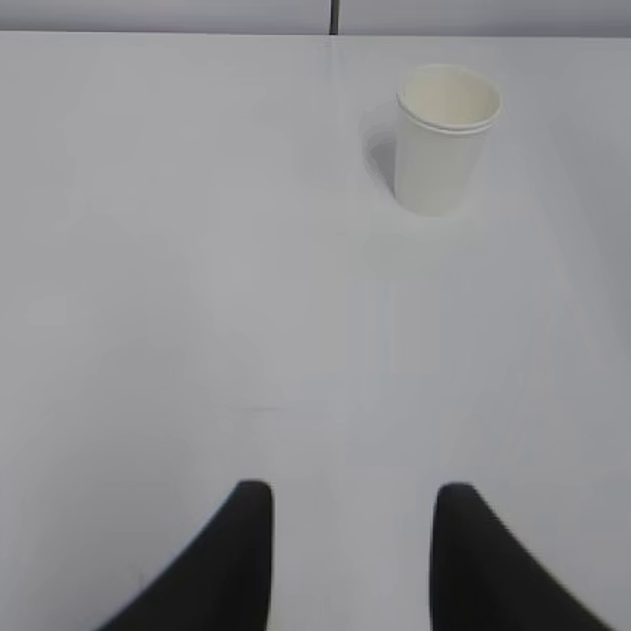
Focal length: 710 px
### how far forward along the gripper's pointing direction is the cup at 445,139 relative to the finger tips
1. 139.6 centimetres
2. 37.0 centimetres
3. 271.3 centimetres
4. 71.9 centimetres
2

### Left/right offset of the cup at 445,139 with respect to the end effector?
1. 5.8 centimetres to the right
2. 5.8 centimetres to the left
1

